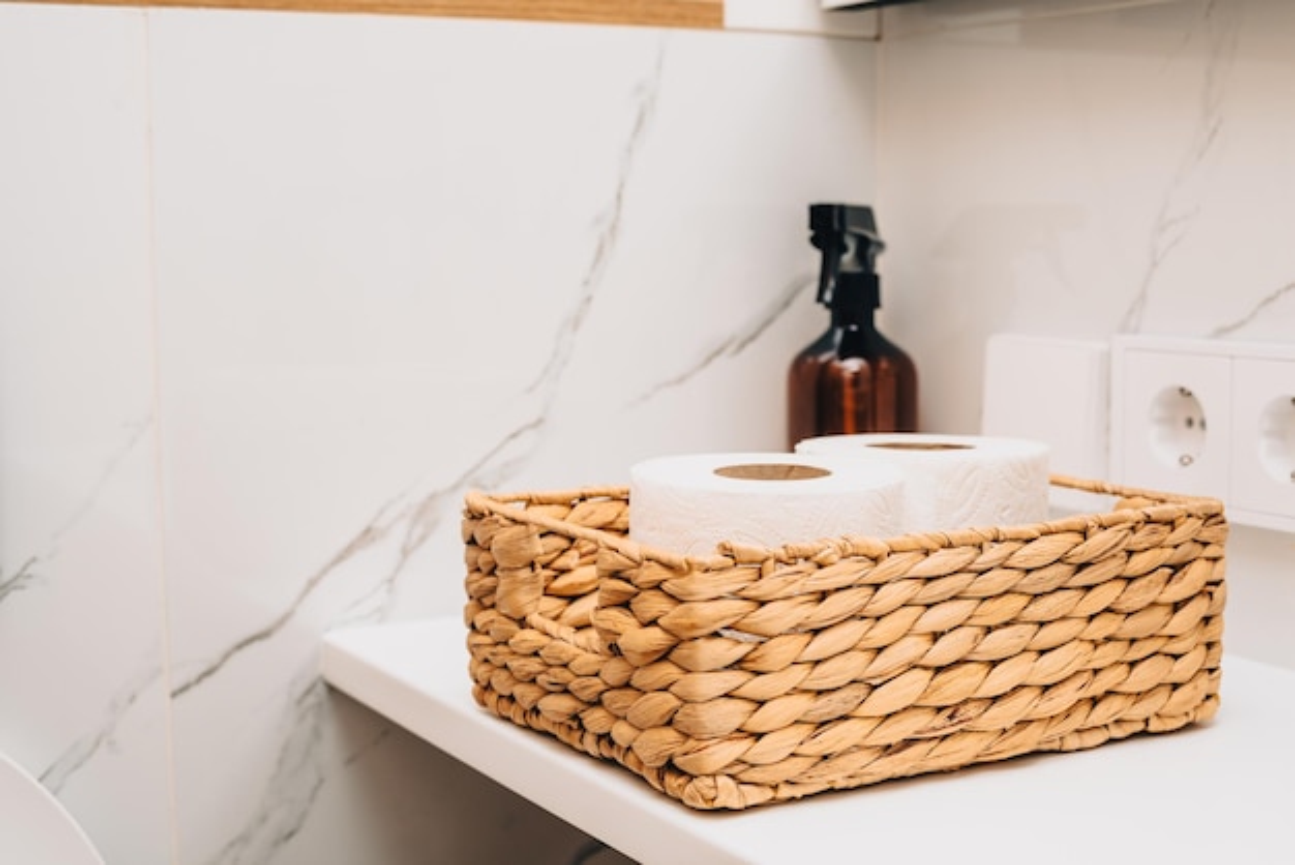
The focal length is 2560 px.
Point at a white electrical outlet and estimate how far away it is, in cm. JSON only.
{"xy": [1171, 414], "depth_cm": 134.9}
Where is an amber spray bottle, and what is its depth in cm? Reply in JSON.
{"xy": [851, 340], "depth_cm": 145.9}
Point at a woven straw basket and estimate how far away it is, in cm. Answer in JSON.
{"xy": [842, 644], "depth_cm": 108.2}
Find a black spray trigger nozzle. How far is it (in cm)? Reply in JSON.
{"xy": [842, 243], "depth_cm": 145.1}
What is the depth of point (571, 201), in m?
1.437
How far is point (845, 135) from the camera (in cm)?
153.2
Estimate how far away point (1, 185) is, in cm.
128.7
